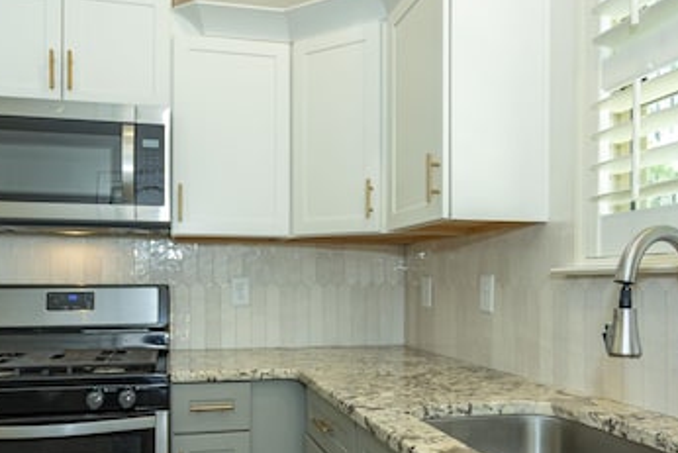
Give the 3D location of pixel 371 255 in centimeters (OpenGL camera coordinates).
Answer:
(15, -15, -285)

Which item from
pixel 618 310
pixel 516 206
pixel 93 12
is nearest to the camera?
pixel 618 310

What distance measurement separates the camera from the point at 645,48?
1467 mm

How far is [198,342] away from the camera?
8.36 ft

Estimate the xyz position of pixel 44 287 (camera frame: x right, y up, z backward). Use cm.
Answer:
(-118, -25, -236)

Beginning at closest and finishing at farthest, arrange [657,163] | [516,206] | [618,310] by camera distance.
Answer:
[618,310]
[657,163]
[516,206]

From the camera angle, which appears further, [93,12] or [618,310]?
[93,12]

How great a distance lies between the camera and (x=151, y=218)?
2.17 meters

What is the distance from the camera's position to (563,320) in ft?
5.56

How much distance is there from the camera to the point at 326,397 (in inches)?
64.4

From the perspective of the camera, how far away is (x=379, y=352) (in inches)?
101

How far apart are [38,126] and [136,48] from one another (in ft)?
1.52

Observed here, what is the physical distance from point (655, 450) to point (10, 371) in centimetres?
181

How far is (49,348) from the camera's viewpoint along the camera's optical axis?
2.31 m

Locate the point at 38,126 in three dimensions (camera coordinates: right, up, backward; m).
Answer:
(-1.03, 0.33, -2.09)

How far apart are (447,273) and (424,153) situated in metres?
0.69

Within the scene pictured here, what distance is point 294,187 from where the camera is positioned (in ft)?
7.99

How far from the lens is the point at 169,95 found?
2317 millimetres

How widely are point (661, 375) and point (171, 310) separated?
73.0 inches

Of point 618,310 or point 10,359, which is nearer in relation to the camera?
point 618,310

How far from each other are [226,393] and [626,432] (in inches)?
49.4

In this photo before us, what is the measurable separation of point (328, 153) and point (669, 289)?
4.38ft
